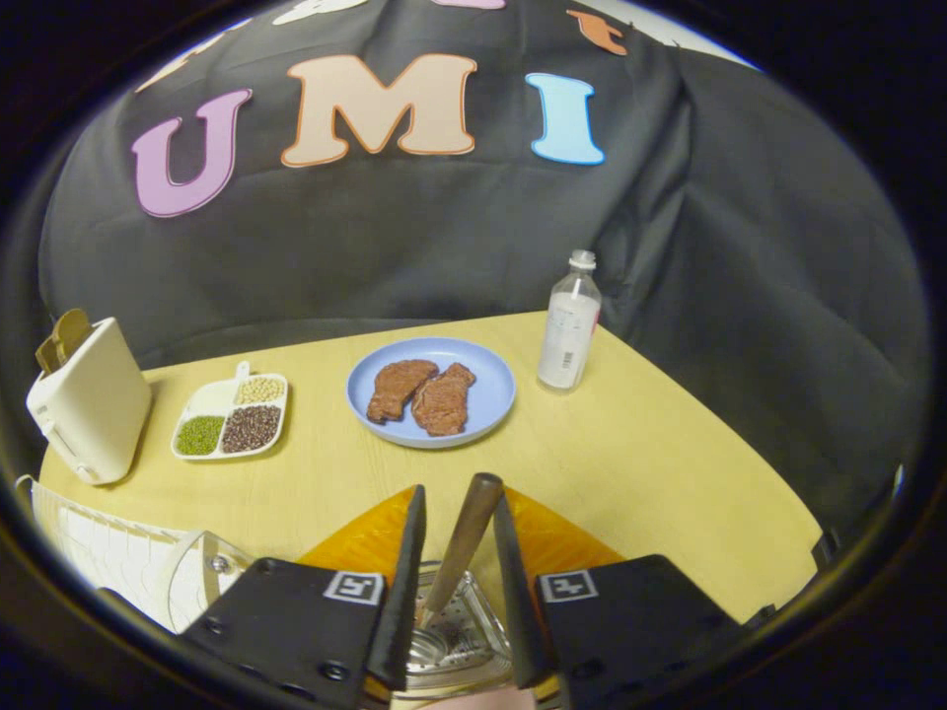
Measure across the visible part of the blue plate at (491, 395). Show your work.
Actual size ≈ 21.6 cm
Edge pixels: (346, 392), (515, 392)
Apparent size = 515 − 346 = 169 px
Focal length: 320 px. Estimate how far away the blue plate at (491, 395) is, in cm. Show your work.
Distance from the camera = focal length × actual size / apparent size = 320 × 21.6 / 169 = 40.9 cm
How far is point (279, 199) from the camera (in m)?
0.475
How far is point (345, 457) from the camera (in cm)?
32.6
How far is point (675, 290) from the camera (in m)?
0.830
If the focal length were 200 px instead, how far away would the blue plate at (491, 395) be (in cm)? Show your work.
Distance from the camera = focal length × actual size / apparent size = 200 × 21.6 / 169 = 25.6 cm
